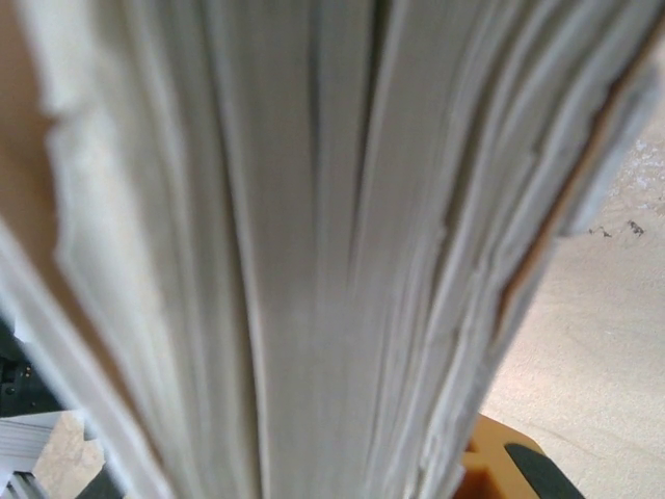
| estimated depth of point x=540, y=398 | 25.1 cm |
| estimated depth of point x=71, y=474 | 55.2 cm |
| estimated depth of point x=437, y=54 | 4.8 cm |
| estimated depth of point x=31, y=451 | 67.4 cm |
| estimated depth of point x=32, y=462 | 67.8 cm |
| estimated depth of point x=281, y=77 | 4.5 cm |
